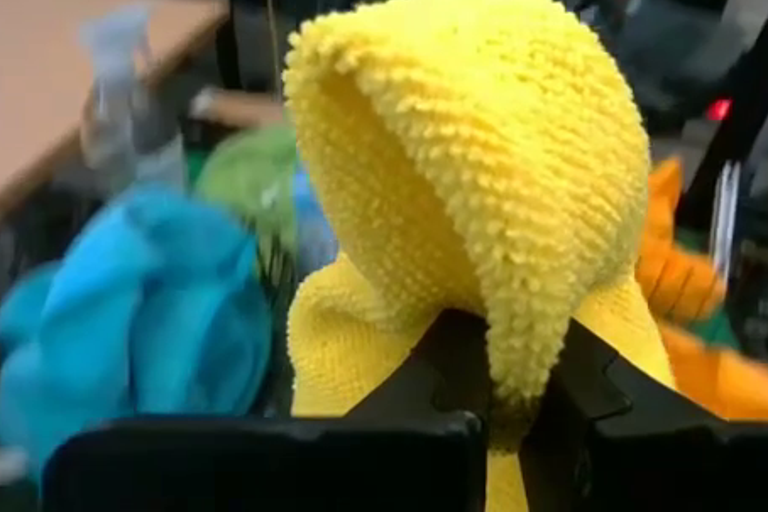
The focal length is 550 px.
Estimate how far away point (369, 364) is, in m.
0.105
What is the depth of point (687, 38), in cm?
119.1
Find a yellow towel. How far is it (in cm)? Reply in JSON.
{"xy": [467, 122], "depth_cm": 7.6}
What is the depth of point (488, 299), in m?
0.078
